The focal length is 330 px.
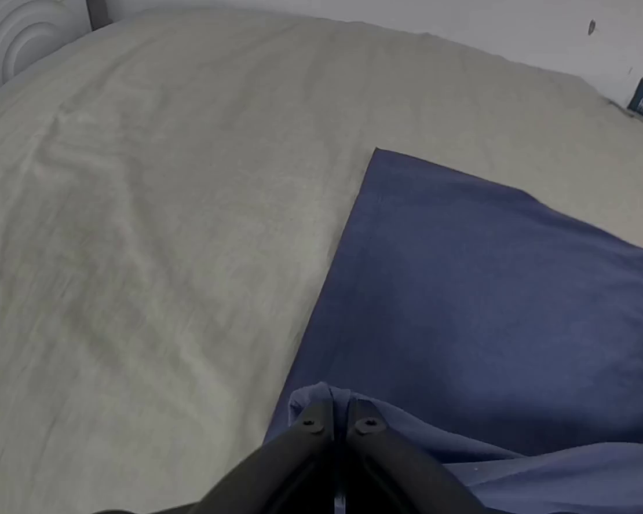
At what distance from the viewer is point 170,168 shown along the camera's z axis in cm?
27.0

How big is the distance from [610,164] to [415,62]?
0.360 meters

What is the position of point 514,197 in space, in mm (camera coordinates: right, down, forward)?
(177, -56, 266)

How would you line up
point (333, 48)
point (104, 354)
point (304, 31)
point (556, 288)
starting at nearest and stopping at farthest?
point (104, 354)
point (556, 288)
point (333, 48)
point (304, 31)

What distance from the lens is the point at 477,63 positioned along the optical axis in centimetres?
53.6

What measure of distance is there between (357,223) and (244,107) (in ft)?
0.679

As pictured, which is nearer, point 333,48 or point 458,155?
point 458,155

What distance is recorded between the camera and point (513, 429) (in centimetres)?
15.2

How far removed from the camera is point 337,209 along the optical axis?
24.5cm

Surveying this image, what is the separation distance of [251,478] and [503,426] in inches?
6.17

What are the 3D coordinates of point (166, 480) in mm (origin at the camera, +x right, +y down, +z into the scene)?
(-81, 114, 132)

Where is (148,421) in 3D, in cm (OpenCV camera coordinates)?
(-9.6, 8.9, 14.9)

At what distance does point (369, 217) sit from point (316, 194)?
4.6 cm

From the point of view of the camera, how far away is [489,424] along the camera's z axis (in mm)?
154

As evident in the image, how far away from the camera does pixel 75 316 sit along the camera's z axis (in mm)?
182

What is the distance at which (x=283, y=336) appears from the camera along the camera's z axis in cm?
18.4

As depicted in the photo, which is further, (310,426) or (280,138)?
(280,138)

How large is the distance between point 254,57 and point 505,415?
540 mm

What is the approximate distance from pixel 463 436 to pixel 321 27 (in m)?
0.746

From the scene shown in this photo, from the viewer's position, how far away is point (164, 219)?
0.766 feet

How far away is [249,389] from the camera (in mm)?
165

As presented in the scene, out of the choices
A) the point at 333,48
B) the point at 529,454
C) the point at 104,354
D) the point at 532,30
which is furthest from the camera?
the point at 532,30

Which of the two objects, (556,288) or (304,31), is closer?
(556,288)
